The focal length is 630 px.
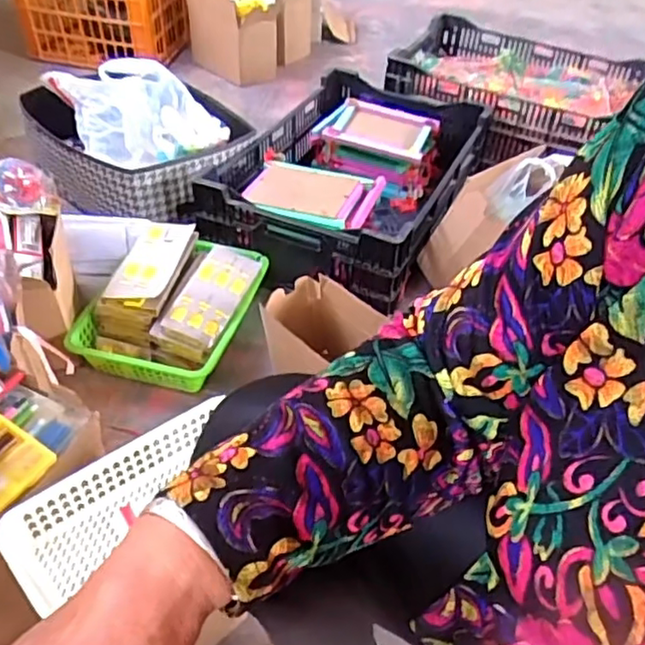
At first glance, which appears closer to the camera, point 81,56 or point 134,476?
point 134,476

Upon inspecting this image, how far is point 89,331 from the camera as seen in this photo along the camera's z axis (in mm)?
1036

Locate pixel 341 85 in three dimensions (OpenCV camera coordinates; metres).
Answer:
(0.048, -0.565, 1.540)

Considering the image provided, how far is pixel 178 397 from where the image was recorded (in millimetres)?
1028

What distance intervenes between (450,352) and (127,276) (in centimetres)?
80.5

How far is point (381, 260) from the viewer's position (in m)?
1.091

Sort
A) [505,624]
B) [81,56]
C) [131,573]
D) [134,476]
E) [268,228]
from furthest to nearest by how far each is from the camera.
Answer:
[81,56] > [268,228] > [134,476] > [505,624] > [131,573]

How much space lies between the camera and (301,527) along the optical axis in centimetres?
28.4

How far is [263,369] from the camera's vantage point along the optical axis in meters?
1.111

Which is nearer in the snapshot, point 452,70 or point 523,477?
point 523,477

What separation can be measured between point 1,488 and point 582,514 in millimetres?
552

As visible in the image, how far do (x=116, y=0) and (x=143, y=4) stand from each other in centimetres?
10.9

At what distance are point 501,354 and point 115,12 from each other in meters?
2.136

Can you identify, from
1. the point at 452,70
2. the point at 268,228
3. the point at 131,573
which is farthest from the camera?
the point at 452,70

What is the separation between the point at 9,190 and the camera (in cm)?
95.0

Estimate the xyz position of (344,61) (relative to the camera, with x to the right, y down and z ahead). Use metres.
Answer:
(0.080, -0.919, 2.278)

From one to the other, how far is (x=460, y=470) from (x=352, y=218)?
82.8 cm

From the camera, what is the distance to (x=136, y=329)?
1029 millimetres

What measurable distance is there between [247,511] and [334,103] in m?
1.399

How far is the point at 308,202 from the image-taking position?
1.152m

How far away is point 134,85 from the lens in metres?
1.353

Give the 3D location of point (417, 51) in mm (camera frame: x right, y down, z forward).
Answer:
(242, -686, 1633)
